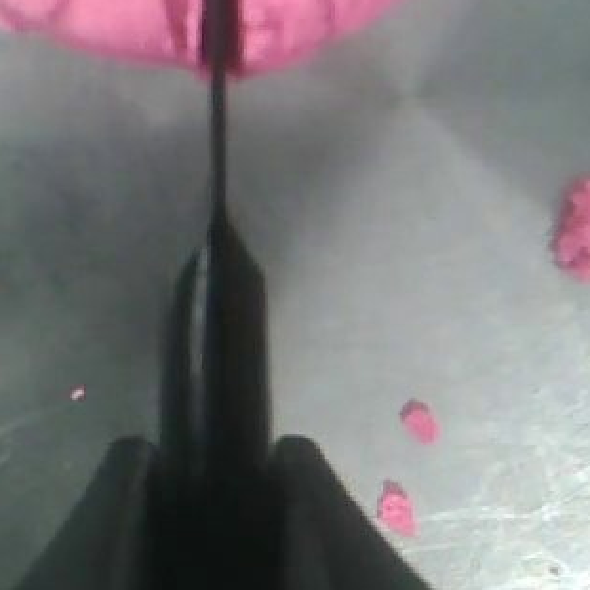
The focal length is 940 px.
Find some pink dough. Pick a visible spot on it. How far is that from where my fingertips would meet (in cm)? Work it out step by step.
Where the fingertips would meet: at (217, 577), depth ≈ 12.0 cm
Pink dough: at (581, 240), depth ≈ 13.7 cm
Ahead = object depth − fingertip depth = 13.7 − 12.0 = 1.7 cm
Right of the fingertips ≈ 5.3 cm
Down from the fingertips ≈ -4.4 cm
Distance = √(ahead² + right² + down²) = √(1.7² + 5.3² + (-4.4)²) = 7.1 cm
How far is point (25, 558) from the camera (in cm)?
14.6
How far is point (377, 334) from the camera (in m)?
0.140
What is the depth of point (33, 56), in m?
0.116
